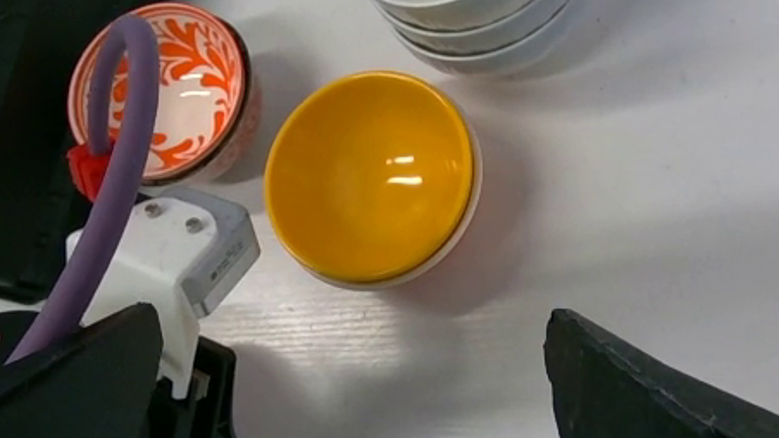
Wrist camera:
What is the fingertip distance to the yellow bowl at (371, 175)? That's about 9.4 inches.
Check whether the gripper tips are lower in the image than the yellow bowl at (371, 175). Yes.
